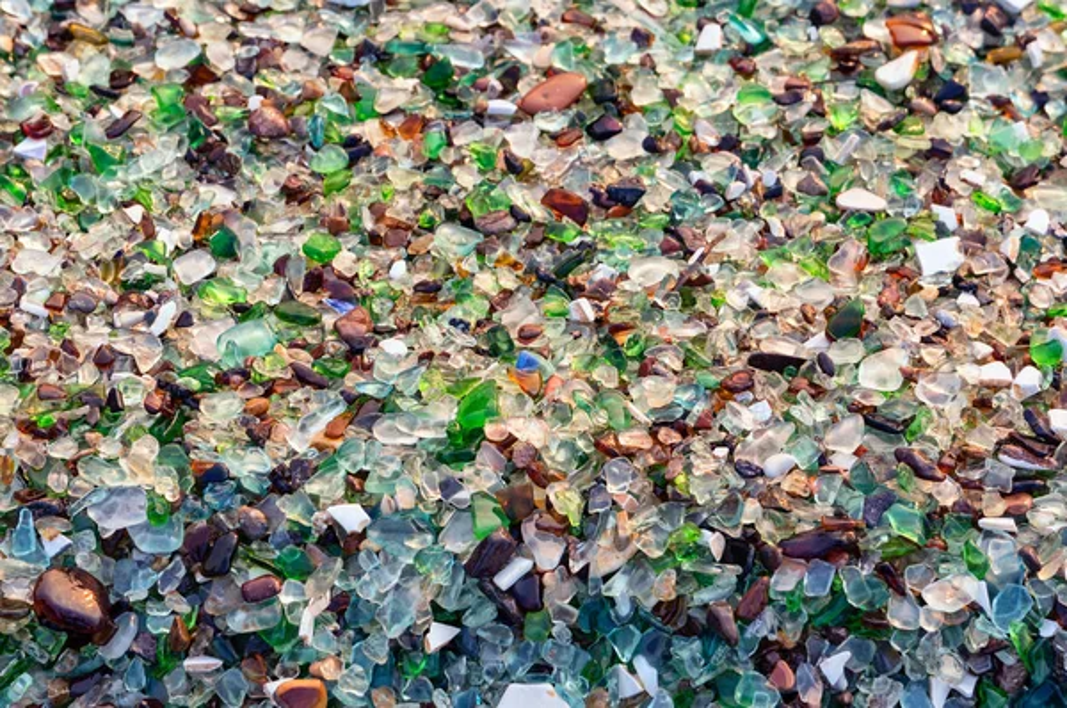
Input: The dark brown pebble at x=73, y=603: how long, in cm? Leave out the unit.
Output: 3.2
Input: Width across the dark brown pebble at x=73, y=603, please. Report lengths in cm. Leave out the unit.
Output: 2.2
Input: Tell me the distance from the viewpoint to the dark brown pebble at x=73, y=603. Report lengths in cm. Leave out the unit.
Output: 68.0
